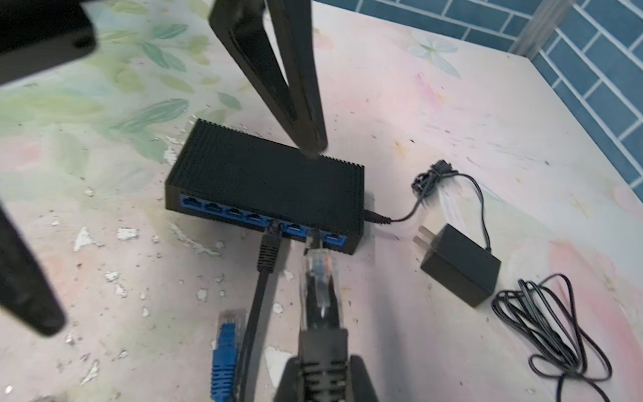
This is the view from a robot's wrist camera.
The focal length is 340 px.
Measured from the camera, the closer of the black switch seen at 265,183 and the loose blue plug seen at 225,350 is the loose blue plug.
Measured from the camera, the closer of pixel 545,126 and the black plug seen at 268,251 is the black plug seen at 268,251.
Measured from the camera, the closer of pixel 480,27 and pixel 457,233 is pixel 457,233.
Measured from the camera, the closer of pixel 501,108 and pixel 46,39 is pixel 46,39.
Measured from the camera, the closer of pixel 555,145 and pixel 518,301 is pixel 518,301.
